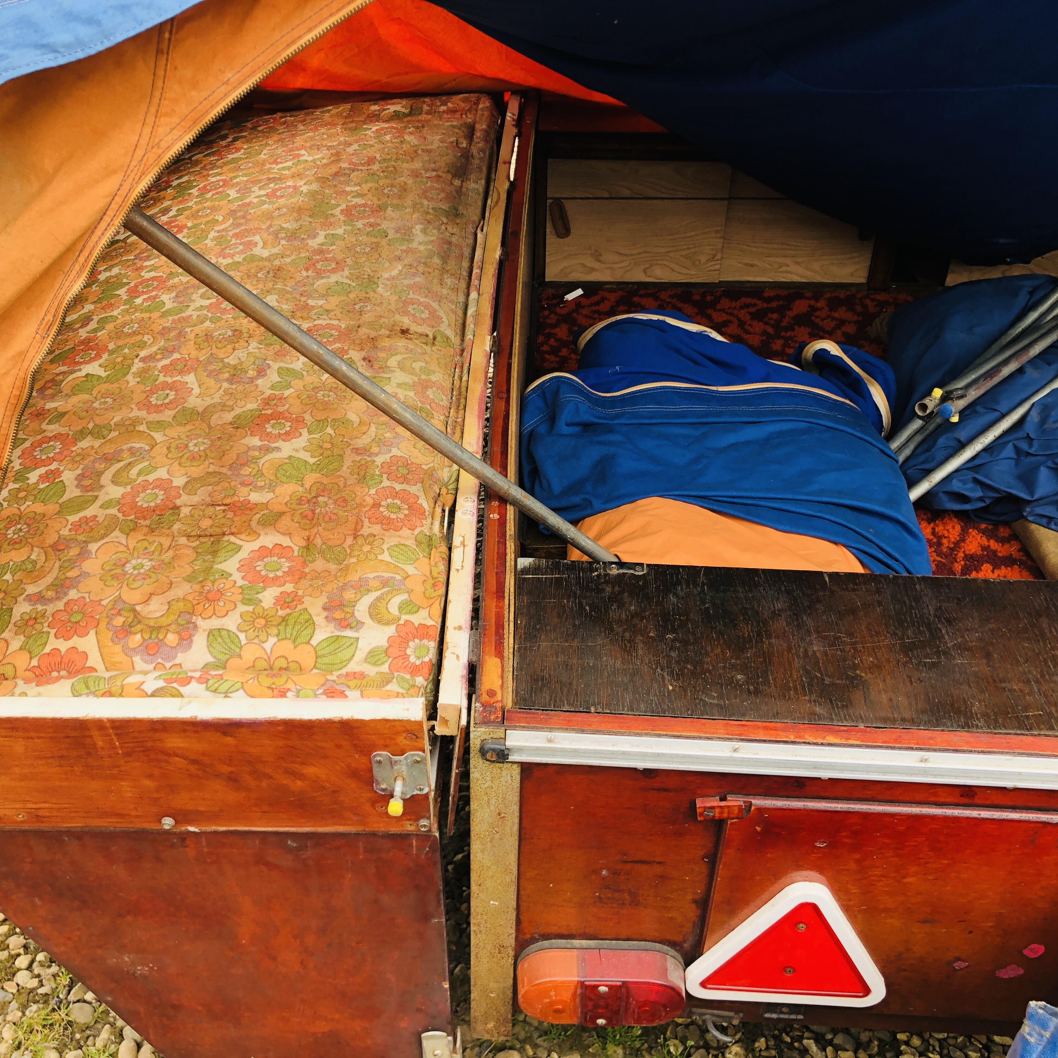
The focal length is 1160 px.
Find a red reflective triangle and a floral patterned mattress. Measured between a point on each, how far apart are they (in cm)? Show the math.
Red reflective triangle: at (792, 959), depth ≈ 131.0 cm
Floral patterned mattress: at (244, 433), depth ≈ 141.9 cm
Difference across the image ≈ 88.1 cm
Depth difference = 141.9 - 131.0 = 10.9 cm
Total distance = √(difference across the image² + depth difference²) = √(88.1² + 10.9²) = 88.8 cm
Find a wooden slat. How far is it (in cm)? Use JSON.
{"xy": [158, 772], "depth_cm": 114.1}
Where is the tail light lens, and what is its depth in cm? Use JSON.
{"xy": [601, 984], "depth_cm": 130.8}
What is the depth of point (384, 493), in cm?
133.9
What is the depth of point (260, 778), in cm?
114.1
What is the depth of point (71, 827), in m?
1.189
